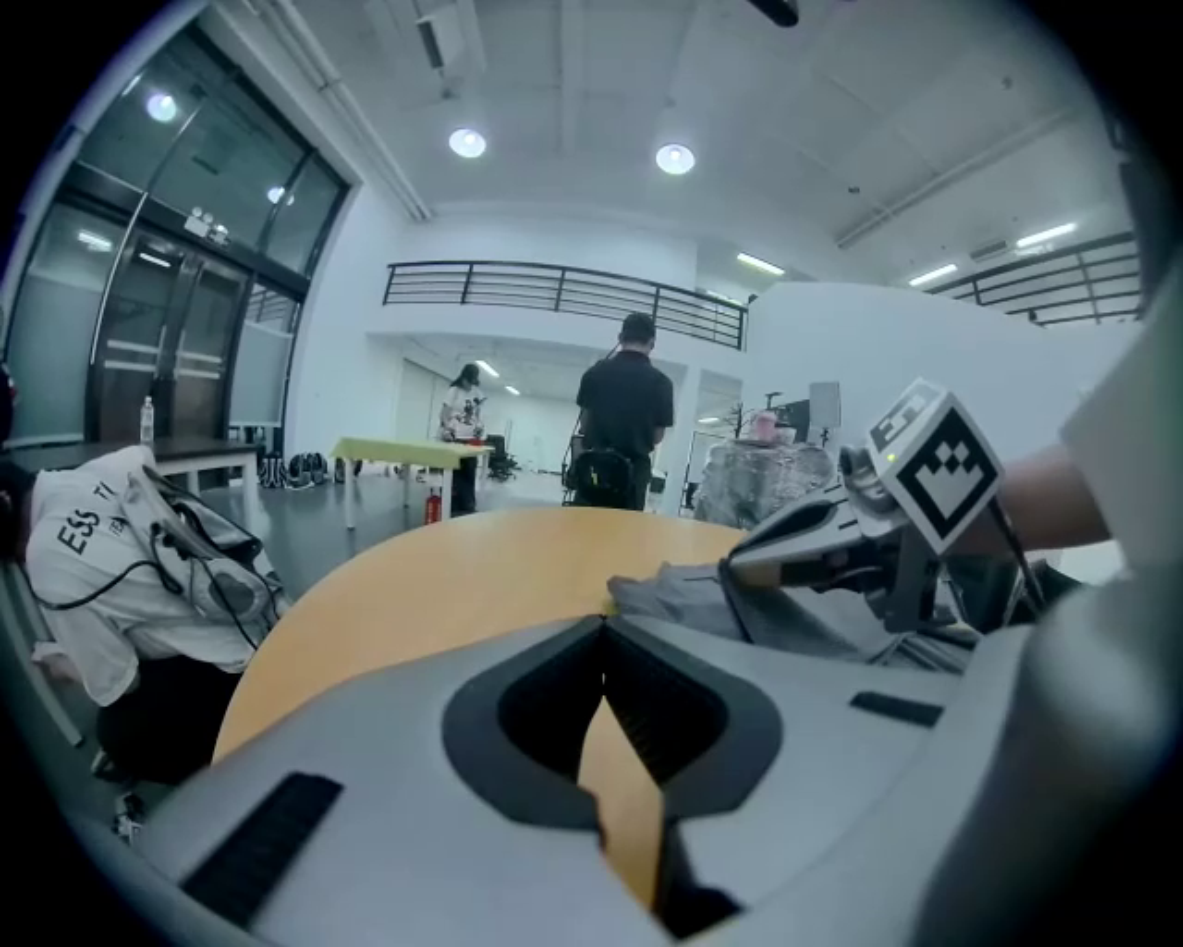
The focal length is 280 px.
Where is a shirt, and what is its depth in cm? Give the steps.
Position in the image: (625, 400)
Edge pixels: (622, 352), (628, 455)
Apparent size = √((628 − 622)² + (455 − 352)²) = 103 px
Physical size ≈ 50.4 cm
Distance from the camera = focal length × physical size ÷ apparent size = 280 × 50.4 ÷ 103 = 137.0 cm
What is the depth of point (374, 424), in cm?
428.0
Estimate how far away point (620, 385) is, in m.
1.279
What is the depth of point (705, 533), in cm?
71.1
